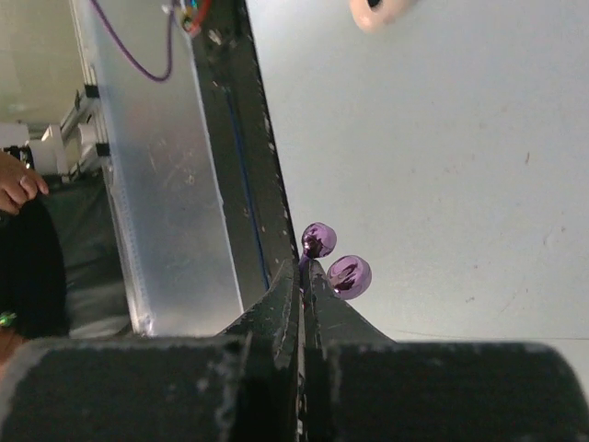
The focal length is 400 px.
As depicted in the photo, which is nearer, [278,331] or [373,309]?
[278,331]

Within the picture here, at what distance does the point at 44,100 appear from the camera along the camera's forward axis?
80.54 inches

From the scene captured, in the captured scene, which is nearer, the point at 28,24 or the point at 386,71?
the point at 386,71

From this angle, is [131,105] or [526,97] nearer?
[526,97]

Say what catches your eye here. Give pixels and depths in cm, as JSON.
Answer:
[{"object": "glossy lilac earbud", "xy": [348, 277], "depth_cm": 14.5}]

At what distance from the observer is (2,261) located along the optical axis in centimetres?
81.5

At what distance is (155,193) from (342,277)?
0.602 meters

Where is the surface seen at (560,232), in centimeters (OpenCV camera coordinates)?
(16.8, 0.7, 24.3)

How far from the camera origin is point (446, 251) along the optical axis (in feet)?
0.993

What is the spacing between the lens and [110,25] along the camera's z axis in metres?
0.728

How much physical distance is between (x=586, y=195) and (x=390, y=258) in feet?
0.501

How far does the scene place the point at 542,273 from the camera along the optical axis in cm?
25.4

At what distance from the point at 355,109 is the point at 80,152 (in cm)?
82.8

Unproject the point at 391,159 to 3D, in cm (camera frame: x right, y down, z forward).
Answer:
(8.1, -5.1, 32.9)

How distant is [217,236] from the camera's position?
0.549 m

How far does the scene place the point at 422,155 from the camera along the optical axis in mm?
306

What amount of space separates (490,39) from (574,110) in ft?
0.238

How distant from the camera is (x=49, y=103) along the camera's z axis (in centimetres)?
206.5
